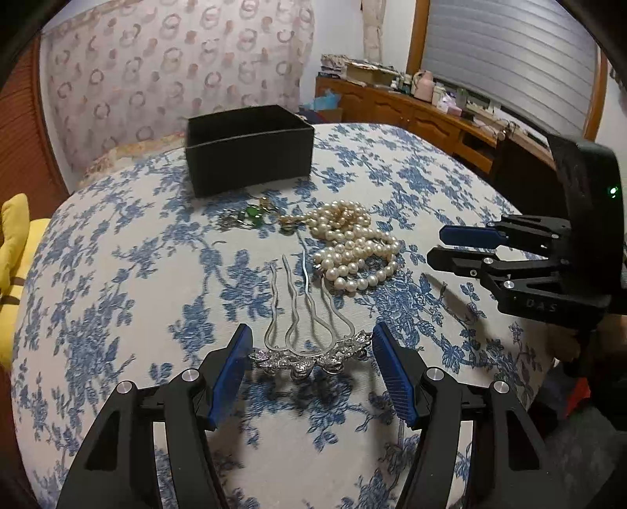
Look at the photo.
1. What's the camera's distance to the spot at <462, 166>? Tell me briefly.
The spot at <462, 166> sits about 13.7 inches away.
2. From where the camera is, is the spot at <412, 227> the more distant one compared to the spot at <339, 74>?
no
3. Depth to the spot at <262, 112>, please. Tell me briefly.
Looks like 11.0 inches.
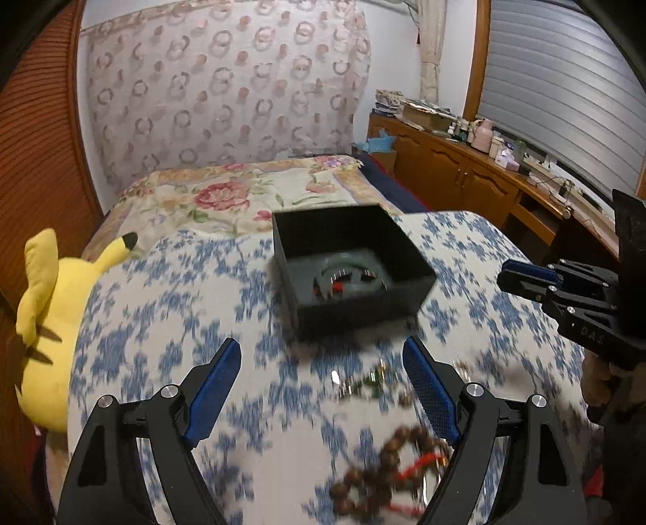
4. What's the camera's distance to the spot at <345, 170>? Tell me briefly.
The spot at <345, 170> sits about 48.6 inches away.
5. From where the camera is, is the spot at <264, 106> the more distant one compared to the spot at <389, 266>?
yes
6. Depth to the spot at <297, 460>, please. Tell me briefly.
Looks like 5.5 inches.
